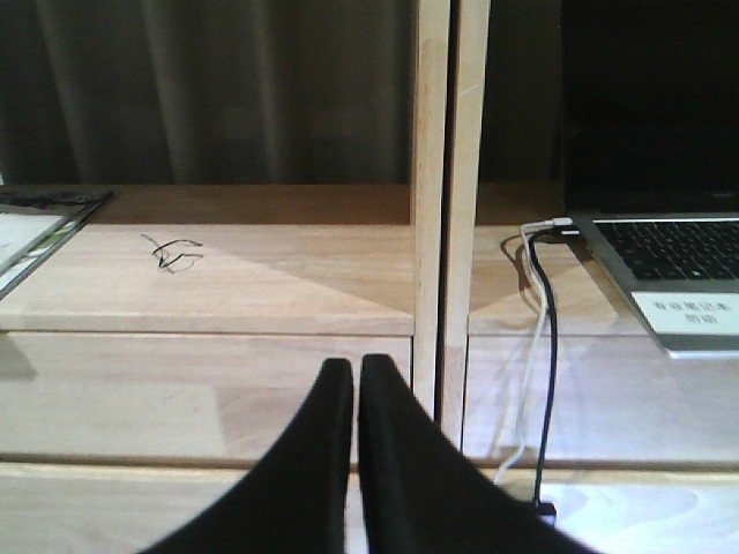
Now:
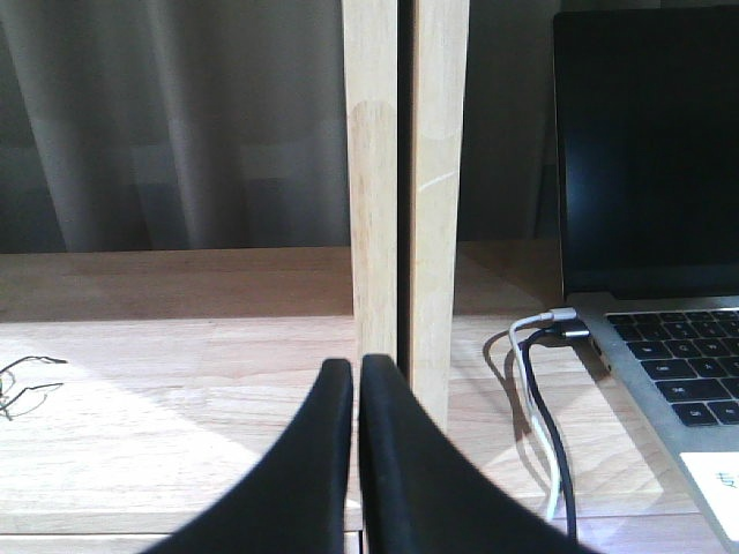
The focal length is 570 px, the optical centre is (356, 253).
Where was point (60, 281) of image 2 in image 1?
[182, 201]
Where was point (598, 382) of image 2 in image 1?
[583, 262]
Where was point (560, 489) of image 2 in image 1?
[547, 313]
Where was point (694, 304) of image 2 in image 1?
[661, 216]
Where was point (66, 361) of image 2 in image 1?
[202, 244]
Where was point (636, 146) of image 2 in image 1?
[623, 99]
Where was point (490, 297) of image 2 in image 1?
[508, 215]
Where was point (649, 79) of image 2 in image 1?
[634, 48]
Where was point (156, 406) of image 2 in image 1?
[270, 268]
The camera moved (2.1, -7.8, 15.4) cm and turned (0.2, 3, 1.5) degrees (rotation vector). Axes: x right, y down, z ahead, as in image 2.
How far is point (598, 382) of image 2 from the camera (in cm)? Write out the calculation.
Same point in image 1: (583, 262)
Lens distortion: small
With the camera's turn undone = (583, 262) rotated by (-0.2, -3, -1.5) degrees = (549, 258)
Parallax in y = 258 − 382 = -124 px
Pixels from centre = 258 − 253 = 5 px
Depth = (focal length × move down − pixels from centre × move ahead) ÷ parallax = (570 × (-7.8) − 5 × 15.4) ÷ (-124) = (-4446 − 77) ÷ (-124) = -4523 ÷ (-124) = 36.5 cm
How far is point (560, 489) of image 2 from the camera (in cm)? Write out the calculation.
Same point in image 1: (547, 313)
Lens distortion: small
With the camera's turn undone = (547, 313) rotated by (-0.2, -3, -1.5) degrees = (516, 309)
Parallax in y = 309 − 489 = -180 px
Pixels from centre = 309 − 253 = 56 px
Depth = (focal length × move down − pixels from centre × move ahead) ÷ parallax = (570 × (-7.8) − 56 × 15.4) ÷ (-180) = (-4446 − 862.4) ÷ (-180) = -5308.4 ÷ (-180) = 29.5 cm
